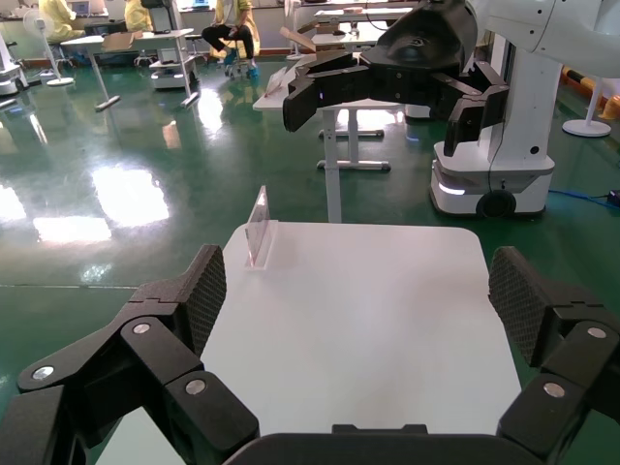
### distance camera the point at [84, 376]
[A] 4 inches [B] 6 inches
[A]

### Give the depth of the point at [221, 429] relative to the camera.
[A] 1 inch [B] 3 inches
[B]

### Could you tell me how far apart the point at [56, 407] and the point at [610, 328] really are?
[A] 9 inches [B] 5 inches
[B]

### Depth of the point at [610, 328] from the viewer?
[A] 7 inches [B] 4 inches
[B]

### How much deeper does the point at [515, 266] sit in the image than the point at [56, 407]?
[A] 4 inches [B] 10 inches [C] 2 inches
[C]

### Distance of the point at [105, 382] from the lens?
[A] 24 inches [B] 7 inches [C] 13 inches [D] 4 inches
[D]

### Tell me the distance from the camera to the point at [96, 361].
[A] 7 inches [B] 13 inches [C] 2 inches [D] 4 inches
[D]

